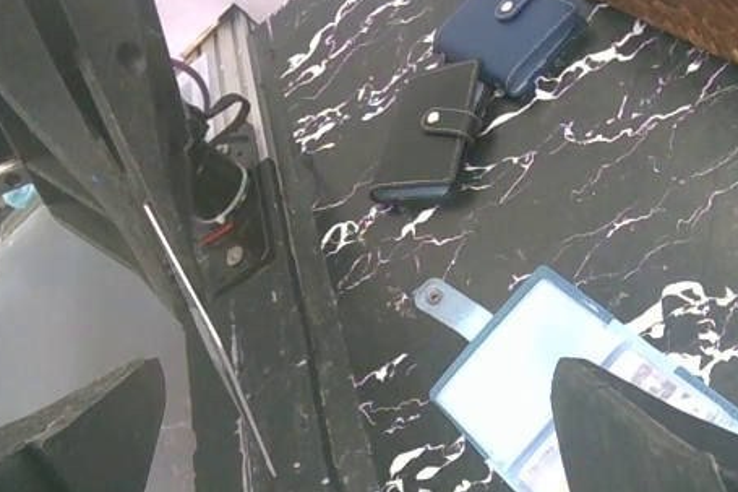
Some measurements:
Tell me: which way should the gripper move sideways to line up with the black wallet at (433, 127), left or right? right
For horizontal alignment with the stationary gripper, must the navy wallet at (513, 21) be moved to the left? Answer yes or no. yes
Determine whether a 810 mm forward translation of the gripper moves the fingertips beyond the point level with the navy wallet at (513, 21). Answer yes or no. yes
